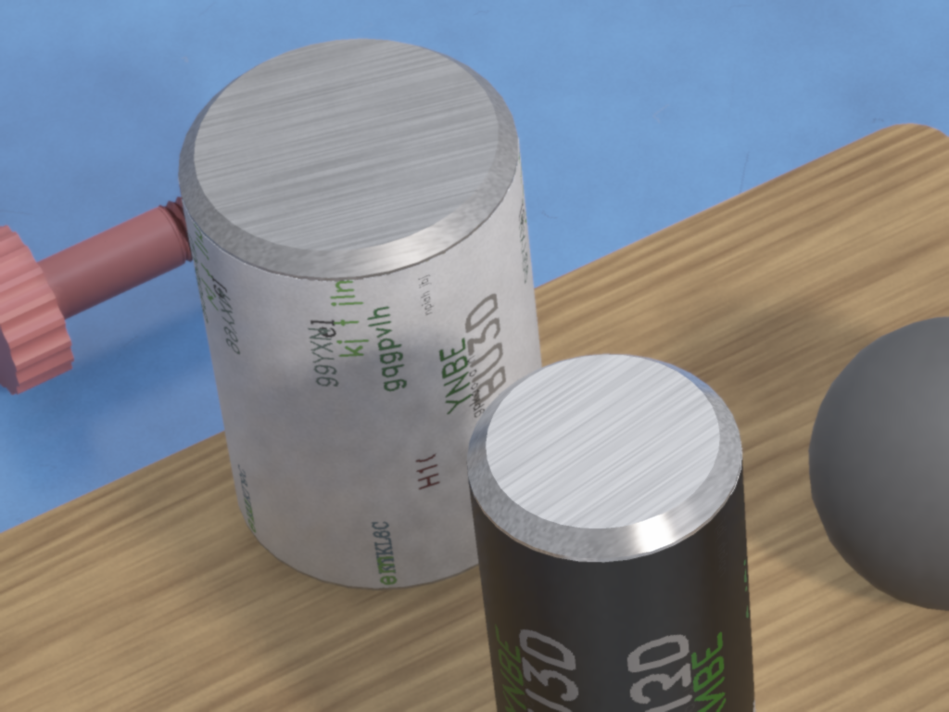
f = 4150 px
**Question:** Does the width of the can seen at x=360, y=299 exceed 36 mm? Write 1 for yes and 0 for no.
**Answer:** 1

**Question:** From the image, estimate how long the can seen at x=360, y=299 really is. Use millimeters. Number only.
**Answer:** 126

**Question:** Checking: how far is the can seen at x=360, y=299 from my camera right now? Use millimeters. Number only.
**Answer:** 877

